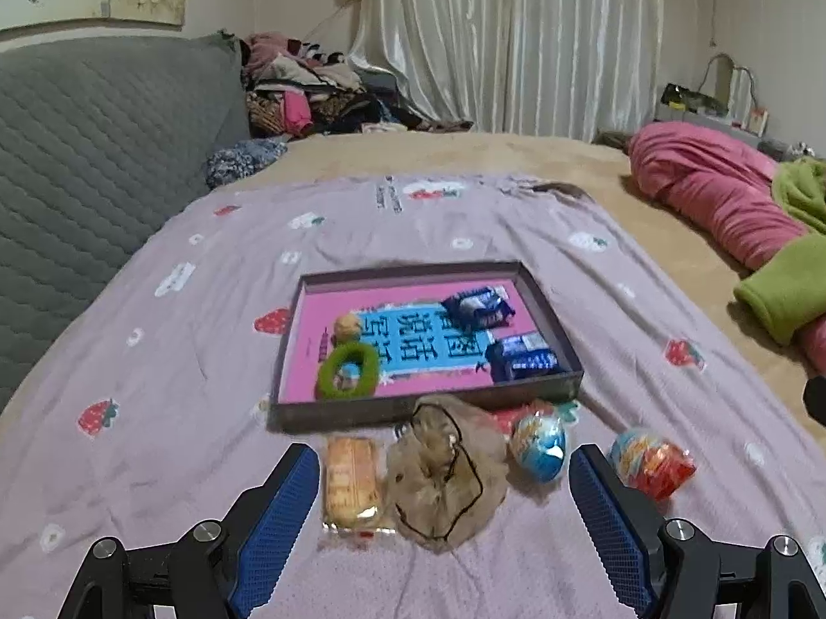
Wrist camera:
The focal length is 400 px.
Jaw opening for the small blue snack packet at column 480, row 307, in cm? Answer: About 7.1 centimetres across.
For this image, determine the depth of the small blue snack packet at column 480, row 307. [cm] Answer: It's about 45.9 centimetres away.
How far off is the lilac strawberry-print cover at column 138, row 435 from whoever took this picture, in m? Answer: Approximately 0.305 metres.
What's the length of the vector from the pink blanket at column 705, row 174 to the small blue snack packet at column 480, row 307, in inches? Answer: approx 29.0 inches
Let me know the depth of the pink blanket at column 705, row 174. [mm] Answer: Approximately 738 millimetres.
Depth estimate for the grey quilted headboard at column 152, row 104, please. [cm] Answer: It's about 71.8 centimetres away.
